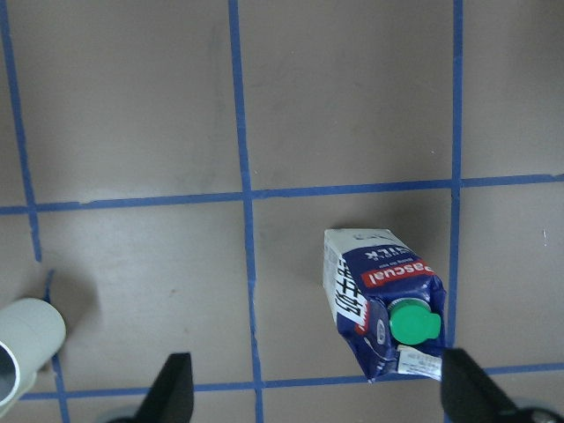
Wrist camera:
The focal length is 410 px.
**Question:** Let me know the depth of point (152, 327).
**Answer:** 19.4 in

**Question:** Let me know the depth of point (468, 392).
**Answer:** 4.9 in

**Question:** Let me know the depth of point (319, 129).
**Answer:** 17.8 in

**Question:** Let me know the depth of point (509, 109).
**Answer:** 17.7 in

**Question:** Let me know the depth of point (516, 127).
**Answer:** 17.9 in

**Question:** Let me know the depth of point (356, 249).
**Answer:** 14.4 in

